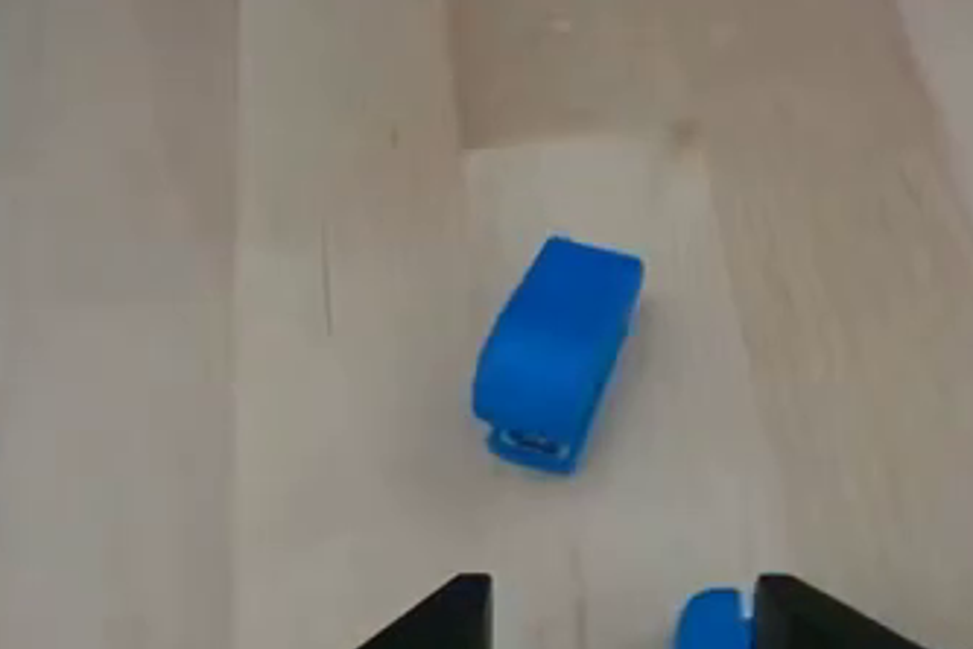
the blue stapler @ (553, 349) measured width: 1.9 cm
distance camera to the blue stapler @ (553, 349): 14.7 cm
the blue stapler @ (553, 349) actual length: 3.9 cm
